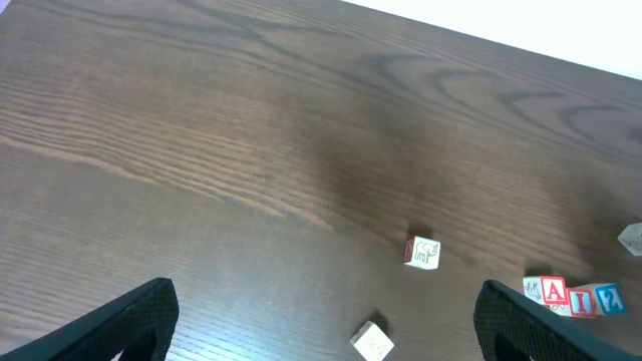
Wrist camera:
Q: For my lab report, what is the width of the block near (x=422, y=247), in mm? No need to be exact.
A: 37
